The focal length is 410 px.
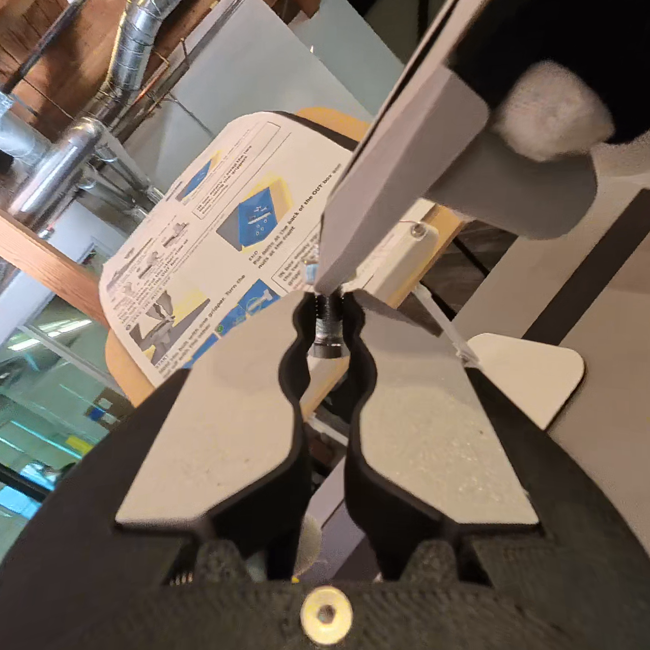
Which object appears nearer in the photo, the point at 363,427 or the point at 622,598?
the point at 622,598

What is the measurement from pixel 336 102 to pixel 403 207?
498.8 cm

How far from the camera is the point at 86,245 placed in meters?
3.558

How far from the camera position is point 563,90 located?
0.275 ft

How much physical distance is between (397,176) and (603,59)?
1.75 inches

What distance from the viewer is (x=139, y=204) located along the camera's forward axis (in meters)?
4.084

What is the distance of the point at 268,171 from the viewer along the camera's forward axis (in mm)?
410

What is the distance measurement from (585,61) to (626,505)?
26.2 centimetres

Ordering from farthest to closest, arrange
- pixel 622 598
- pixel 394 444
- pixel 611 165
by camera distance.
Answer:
1. pixel 611 165
2. pixel 394 444
3. pixel 622 598

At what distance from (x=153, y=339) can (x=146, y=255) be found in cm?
11.6

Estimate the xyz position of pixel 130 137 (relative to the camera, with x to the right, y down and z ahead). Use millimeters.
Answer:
(-1900, -1830, 4061)

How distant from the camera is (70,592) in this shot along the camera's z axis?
55mm

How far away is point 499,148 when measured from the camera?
0.327 feet

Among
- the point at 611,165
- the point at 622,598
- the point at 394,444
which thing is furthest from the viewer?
the point at 611,165

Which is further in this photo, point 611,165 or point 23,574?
point 611,165

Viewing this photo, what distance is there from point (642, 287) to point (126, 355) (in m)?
0.464

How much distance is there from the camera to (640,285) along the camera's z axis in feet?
1.112

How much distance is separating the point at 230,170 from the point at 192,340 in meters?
0.191

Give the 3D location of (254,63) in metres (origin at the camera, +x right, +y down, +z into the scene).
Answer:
(-0.723, -2.674, 4.252)

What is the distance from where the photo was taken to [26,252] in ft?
7.563

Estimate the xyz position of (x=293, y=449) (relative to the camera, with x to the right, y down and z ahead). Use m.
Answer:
(-0.006, 0.023, 0.074)

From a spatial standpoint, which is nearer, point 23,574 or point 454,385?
point 23,574

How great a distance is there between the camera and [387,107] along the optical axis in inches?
5.01
